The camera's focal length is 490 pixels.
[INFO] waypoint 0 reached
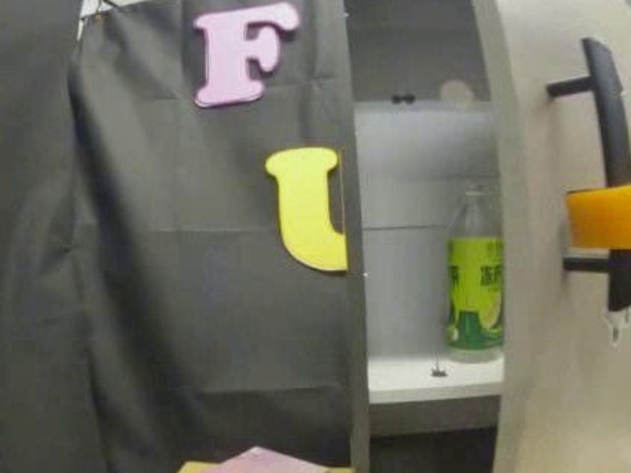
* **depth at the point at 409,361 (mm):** 514
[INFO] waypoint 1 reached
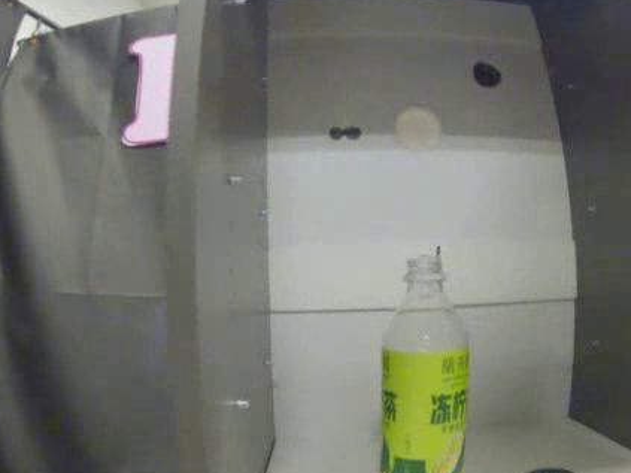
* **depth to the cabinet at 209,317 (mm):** 237
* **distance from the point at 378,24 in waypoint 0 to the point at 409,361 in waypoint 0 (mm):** 572
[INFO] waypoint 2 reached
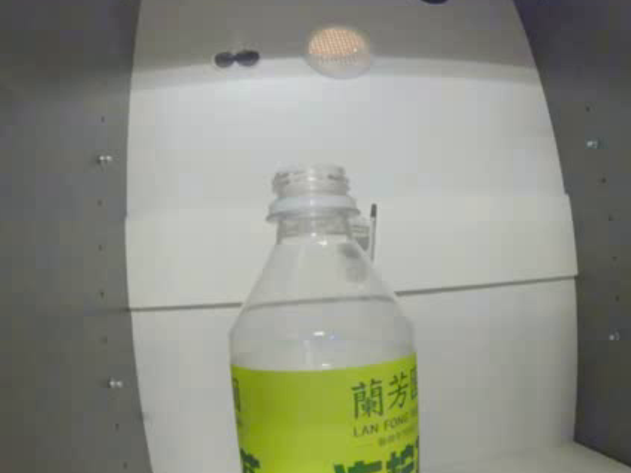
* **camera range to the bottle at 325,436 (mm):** 117
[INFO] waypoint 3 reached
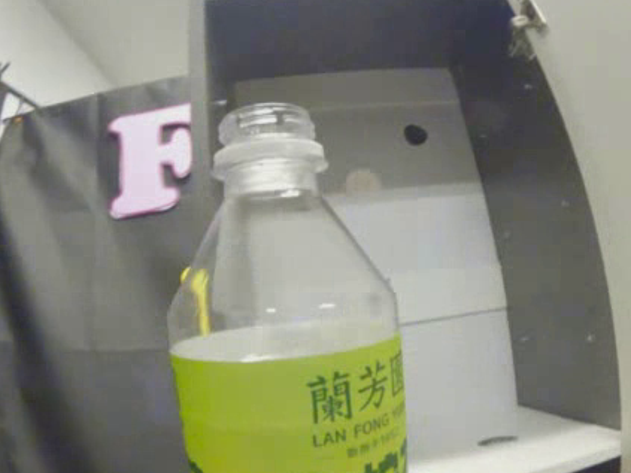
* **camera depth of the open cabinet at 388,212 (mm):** 665
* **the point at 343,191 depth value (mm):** 672
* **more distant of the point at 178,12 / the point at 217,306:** point at 178,12
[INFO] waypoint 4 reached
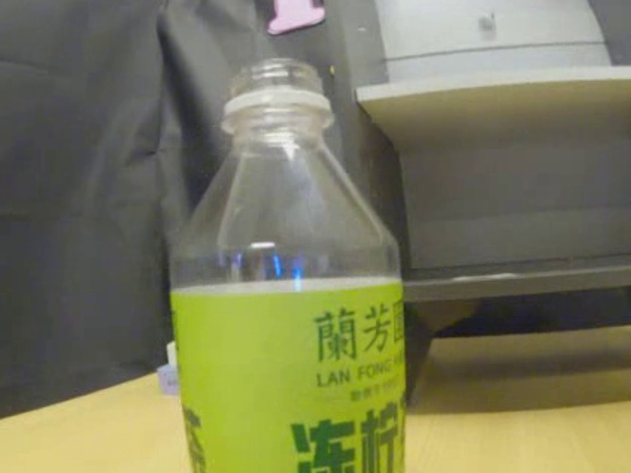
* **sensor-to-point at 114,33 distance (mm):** 1078
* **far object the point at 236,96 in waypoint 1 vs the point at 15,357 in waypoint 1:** point at 15,357 in waypoint 1
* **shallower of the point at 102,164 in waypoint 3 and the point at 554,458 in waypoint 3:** point at 554,458 in waypoint 3
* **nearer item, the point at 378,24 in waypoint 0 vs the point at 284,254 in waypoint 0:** point at 378,24 in waypoint 0
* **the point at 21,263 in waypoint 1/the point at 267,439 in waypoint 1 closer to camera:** point at 267,439 in waypoint 1
